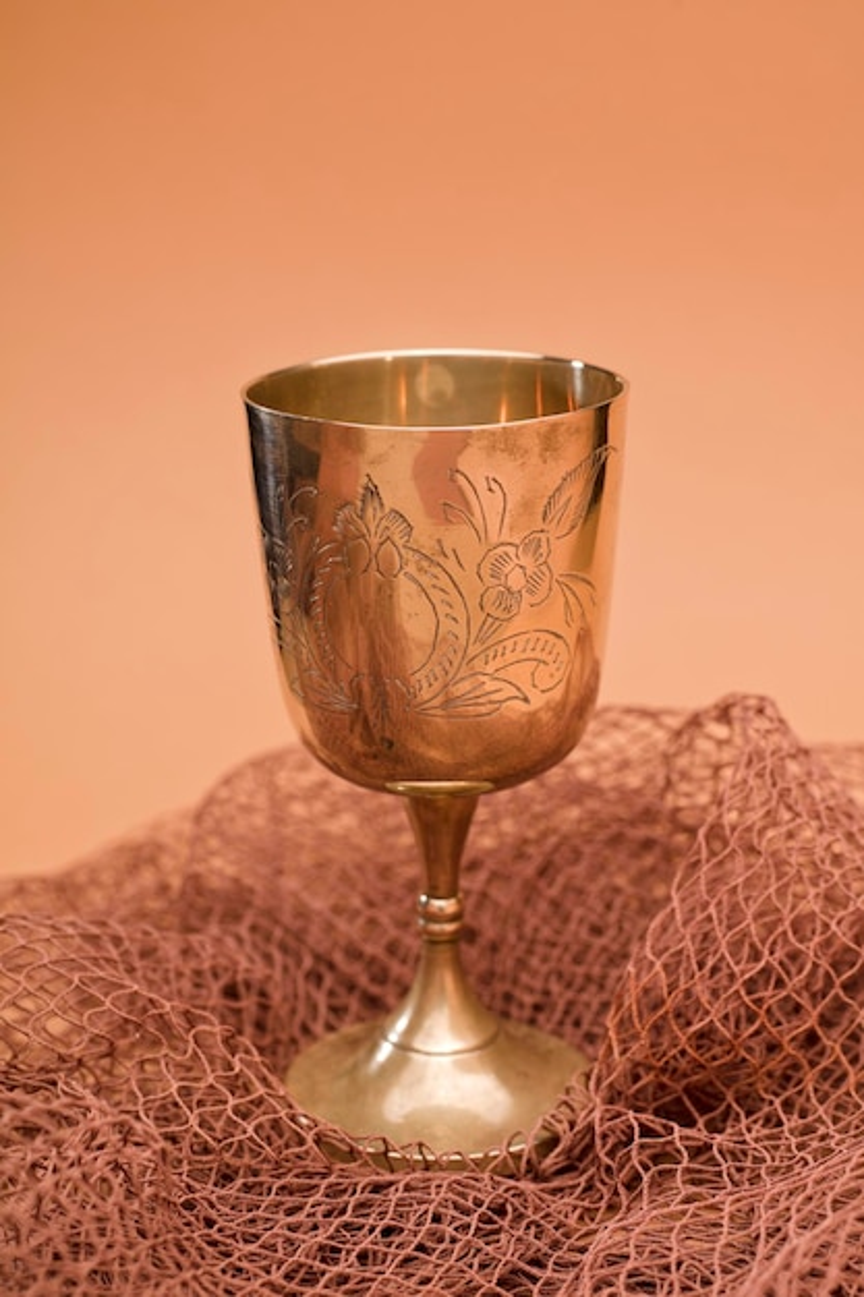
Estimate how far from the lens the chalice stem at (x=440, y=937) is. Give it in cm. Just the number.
55.6

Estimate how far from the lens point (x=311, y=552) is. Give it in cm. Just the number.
51.1

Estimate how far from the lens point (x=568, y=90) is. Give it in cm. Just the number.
70.0

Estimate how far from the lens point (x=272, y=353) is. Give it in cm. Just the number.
73.0

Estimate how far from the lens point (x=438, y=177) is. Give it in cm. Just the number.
71.0

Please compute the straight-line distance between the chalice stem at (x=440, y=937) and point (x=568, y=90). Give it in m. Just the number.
0.234

